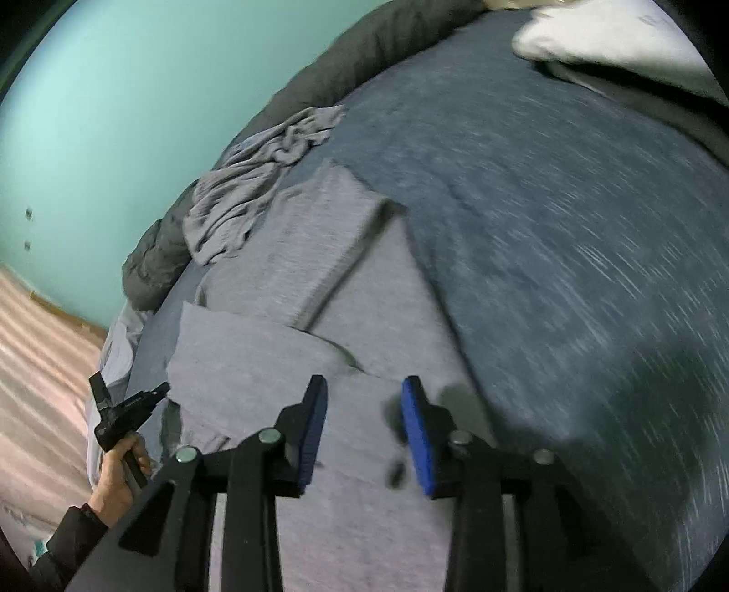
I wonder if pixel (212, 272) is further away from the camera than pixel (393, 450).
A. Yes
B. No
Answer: A. Yes
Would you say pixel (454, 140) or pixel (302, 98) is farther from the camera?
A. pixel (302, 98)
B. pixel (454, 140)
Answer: A. pixel (302, 98)
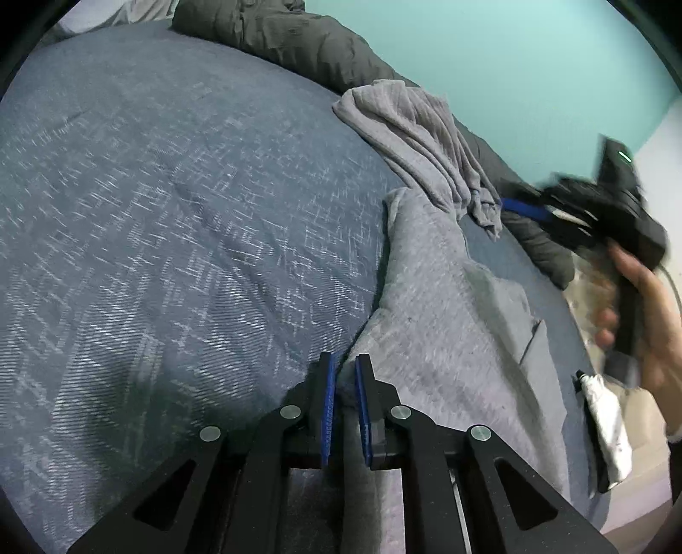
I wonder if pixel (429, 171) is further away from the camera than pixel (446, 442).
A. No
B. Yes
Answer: B. Yes
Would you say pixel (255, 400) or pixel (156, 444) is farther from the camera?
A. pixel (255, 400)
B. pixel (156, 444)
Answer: A. pixel (255, 400)
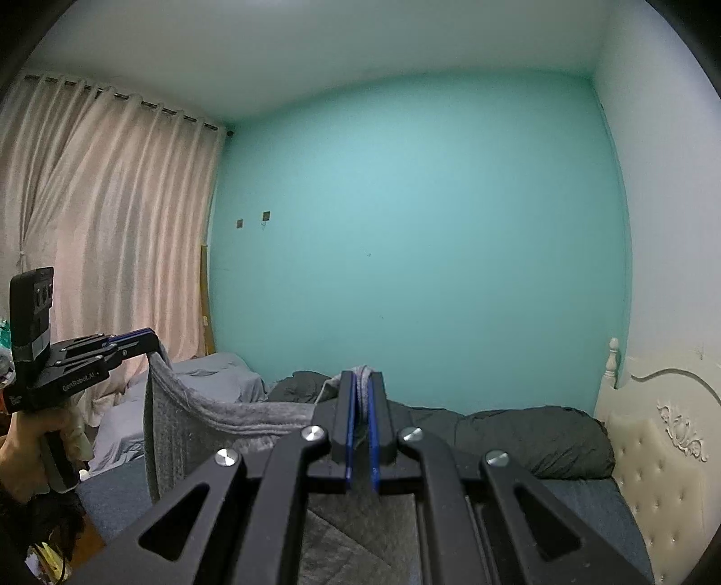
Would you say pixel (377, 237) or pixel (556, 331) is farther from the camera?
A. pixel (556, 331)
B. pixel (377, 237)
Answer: B. pixel (377, 237)
